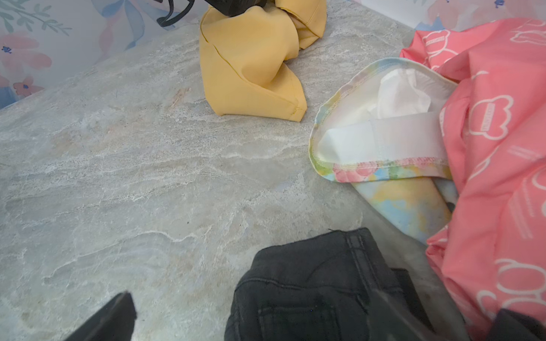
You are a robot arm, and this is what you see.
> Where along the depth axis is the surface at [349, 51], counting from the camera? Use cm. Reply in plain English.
The surface at [349, 51] appears at a camera distance of 42.8 centimeters.
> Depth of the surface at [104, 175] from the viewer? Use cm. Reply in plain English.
The depth of the surface at [104, 175] is 32.0 centimeters.
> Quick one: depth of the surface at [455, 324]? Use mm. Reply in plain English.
The camera is separated from the surface at [455, 324] by 223 millimeters.
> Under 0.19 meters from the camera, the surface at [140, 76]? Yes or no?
No.
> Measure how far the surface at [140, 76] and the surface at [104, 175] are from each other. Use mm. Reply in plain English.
Measured point to point, the surface at [140, 76] and the surface at [104, 175] are 197 millimeters apart.
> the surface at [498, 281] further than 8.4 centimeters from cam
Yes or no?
Yes.
